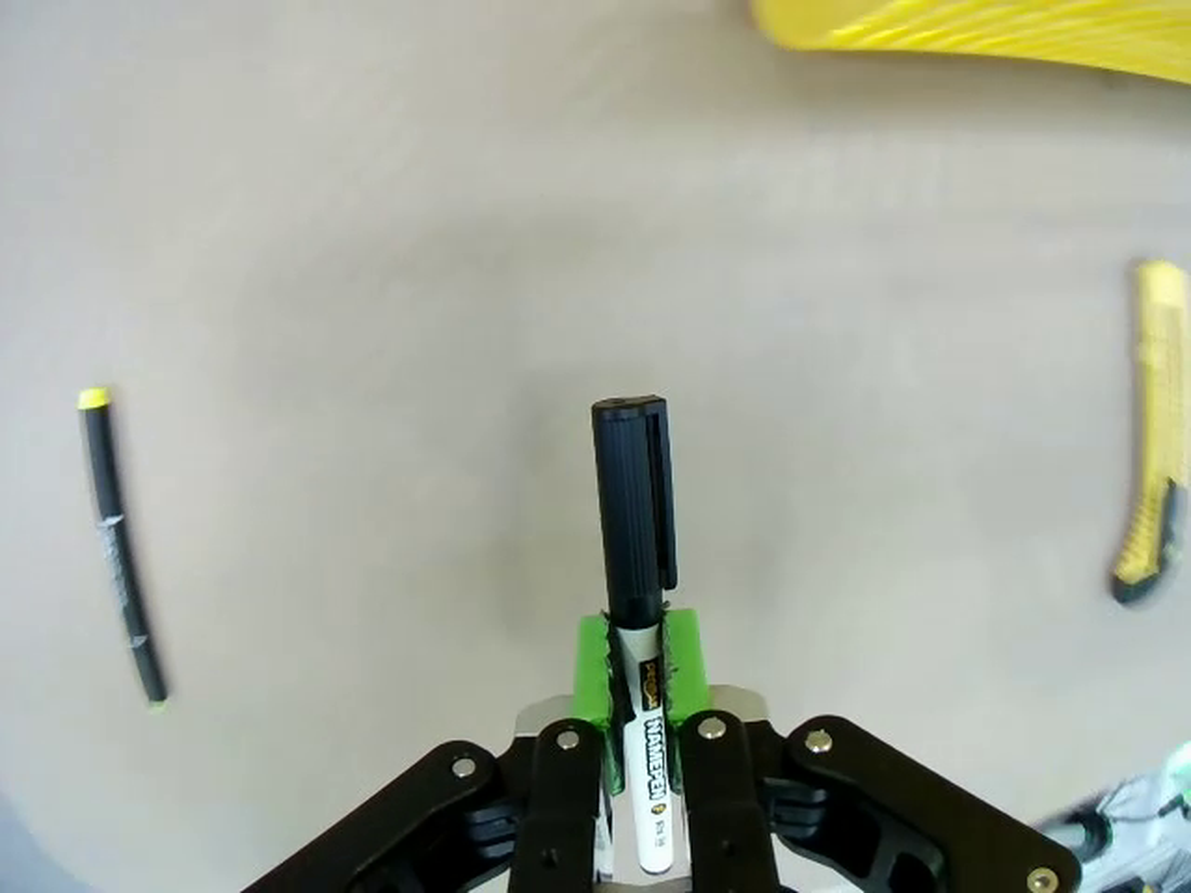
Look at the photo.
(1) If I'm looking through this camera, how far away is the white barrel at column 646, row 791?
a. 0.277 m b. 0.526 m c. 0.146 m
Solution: c
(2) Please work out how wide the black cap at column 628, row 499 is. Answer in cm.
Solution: 1.4 cm
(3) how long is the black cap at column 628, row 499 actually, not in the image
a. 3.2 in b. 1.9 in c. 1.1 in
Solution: b
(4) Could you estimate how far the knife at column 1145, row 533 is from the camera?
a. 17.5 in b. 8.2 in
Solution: b
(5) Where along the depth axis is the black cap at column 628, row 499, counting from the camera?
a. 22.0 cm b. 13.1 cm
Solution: b
